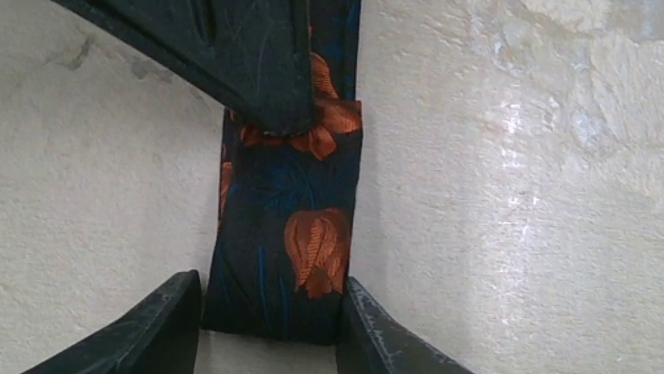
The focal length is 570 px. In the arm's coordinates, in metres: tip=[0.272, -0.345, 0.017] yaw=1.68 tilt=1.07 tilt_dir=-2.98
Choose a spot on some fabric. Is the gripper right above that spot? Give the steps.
Fabric: at (288, 174)
Where the gripper would land: (265, 289)
Offset right in the image ≈ 0.006 m
Offset up in the image ≈ 0.029 m
Image right, in the arm's axes = (cos(yaw), sin(yaw)) = (cos(1.68), sin(1.68)) = (-0.109, 0.994)
Image up, in the arm's axes = (-sin(yaw), cos(yaw)) = (-0.994, -0.109)
Move = offset right * image right + offset up * image up = 0.006 * (-0.109, 0.994) + 0.029 * (-0.994, -0.109) = (-0.029, 0.003) m
Goal = tip + move = (0.272, -0.345) + (-0.029, 0.003) = (0.243, -0.342) m
Distance to move = sqrt((-0.029)^2 + 0.003^2) = 0.029 m
Lined up (within 0.02 m)? 0.029 >= 0.02, so no
